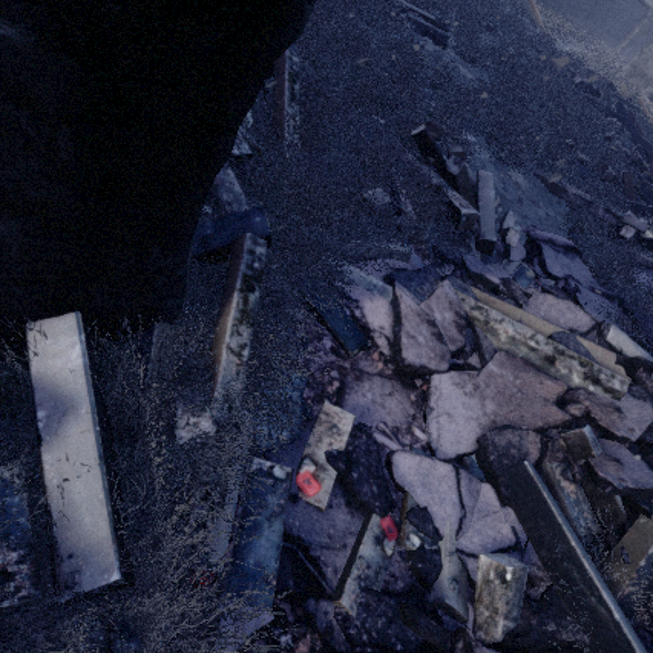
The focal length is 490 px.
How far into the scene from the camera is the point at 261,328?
3096 mm

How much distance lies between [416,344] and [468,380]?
1.70 feet

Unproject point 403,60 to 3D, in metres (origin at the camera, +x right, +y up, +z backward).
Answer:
(1.16, 3.90, -7.32)

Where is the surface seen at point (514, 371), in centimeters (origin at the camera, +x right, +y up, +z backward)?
(153, -37, -390)

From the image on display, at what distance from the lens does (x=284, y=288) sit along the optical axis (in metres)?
3.42

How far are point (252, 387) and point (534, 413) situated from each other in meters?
2.20

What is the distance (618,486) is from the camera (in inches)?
122

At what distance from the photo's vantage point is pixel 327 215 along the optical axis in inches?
154

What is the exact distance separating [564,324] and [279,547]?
3.47 meters

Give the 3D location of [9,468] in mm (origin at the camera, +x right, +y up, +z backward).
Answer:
(-1155, -524, -1827)

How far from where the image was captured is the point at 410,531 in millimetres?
2785

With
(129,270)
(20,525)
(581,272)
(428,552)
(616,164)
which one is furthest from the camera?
(616,164)

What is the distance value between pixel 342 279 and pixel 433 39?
8720 millimetres

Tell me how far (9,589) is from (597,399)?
3925 millimetres

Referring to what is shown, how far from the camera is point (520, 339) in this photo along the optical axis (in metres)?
4.10

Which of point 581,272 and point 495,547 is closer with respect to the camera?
point 495,547

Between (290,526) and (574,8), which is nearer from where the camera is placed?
(290,526)

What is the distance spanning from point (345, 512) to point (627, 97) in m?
20.8

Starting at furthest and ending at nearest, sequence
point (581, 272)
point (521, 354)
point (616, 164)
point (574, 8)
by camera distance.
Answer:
point (574, 8) > point (616, 164) > point (581, 272) > point (521, 354)

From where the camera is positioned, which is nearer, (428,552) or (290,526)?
(290,526)

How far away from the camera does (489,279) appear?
480 cm

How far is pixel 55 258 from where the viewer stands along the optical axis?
1.92 meters

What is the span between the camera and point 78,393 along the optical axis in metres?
2.04
